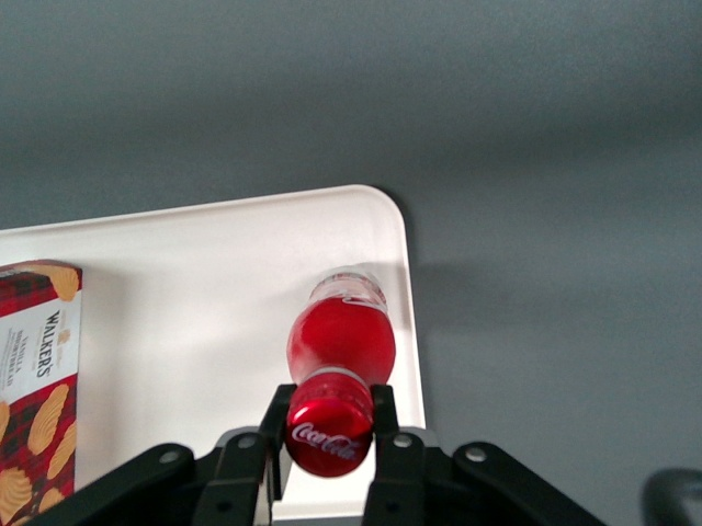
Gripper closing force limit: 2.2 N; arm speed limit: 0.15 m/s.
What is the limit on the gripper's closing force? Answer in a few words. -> 2.2 N
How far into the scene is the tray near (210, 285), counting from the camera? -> Around 33.1 centimetres.
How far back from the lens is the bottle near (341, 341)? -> The camera is 17.4 centimetres from the bottle near (341, 341).
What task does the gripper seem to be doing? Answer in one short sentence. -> It seems to be picking up or placing a Coca-Cola bottle at the tray.
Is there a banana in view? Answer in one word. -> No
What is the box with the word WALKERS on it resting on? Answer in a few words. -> A white tray
